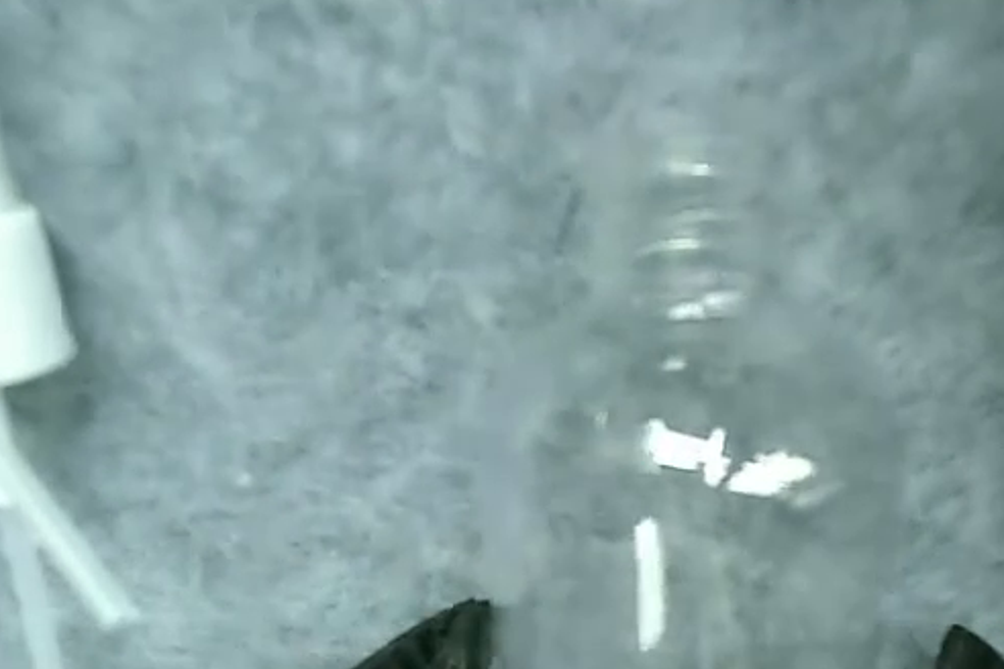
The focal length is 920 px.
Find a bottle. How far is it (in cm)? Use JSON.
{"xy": [694, 480], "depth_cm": 10.9}
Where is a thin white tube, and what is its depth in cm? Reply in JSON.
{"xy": [23, 553], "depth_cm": 12.5}
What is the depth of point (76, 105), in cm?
10.0
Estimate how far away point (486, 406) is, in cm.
11.3
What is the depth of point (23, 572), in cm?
12.7
